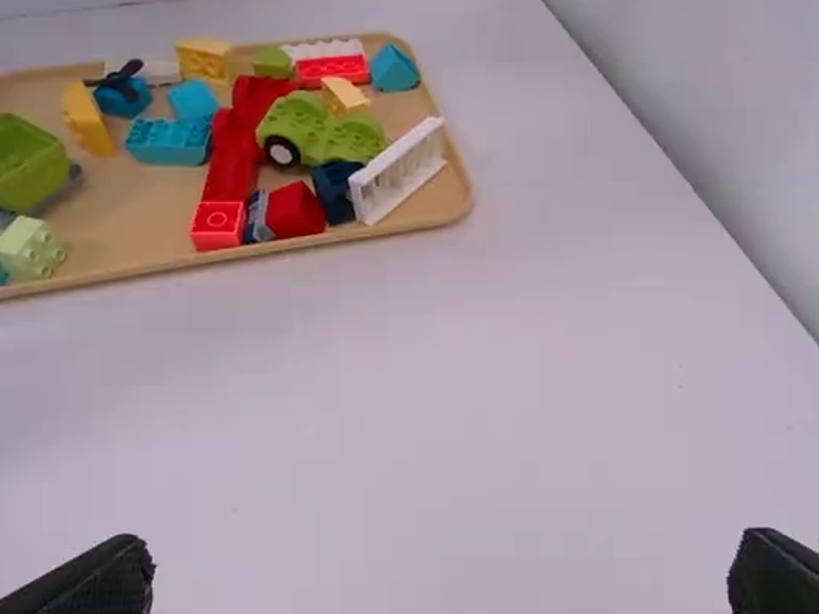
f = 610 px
Query: How far left or right of the fingertips is the tan tray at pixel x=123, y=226? Roughly is fine.
Result: 9 inches left.
Query: Looking down the gripper's axis, how far ahead of the tips is the tan tray? Roughly is fine.
Result: About 14 inches.
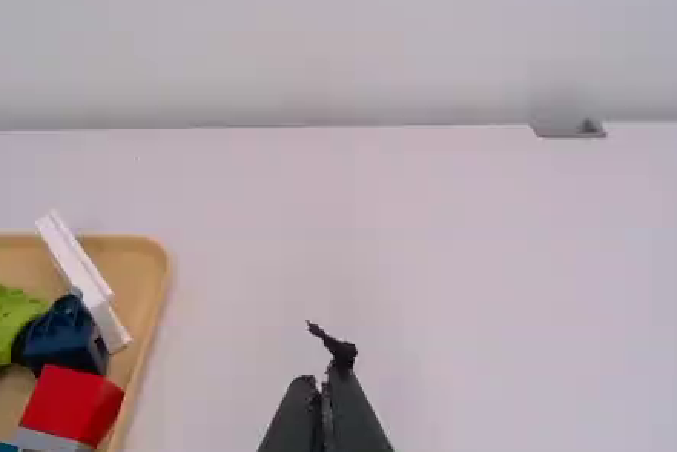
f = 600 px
Query: How far left or right of the fingertips is the tan tray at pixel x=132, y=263? Roughly is fine.
Result: 5 inches left.
Query: Looking down the gripper's axis, how far ahead of the tips is the tan tray? Roughly is fine.
Result: About 10 inches.
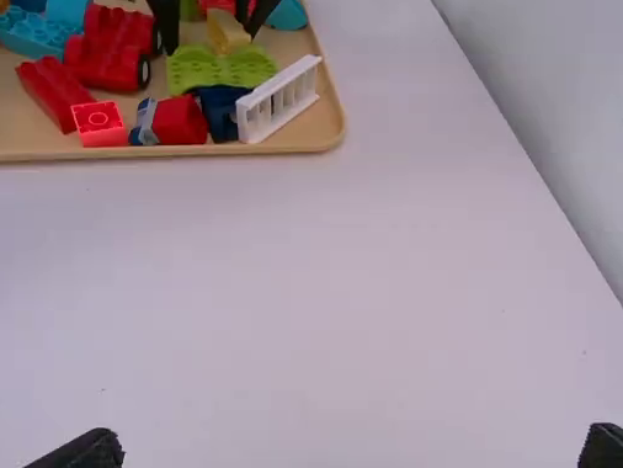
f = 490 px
Query: How far left or right of the fingertips is the yellow block at pixel x=228, y=36? Roughly is fine.
Result: 4 inches left.
Query: Looking down the gripper's axis, how far ahead of the tips is the yellow block at pixel x=228, y=36? Roughly is fine.
Result: About 16 inches.
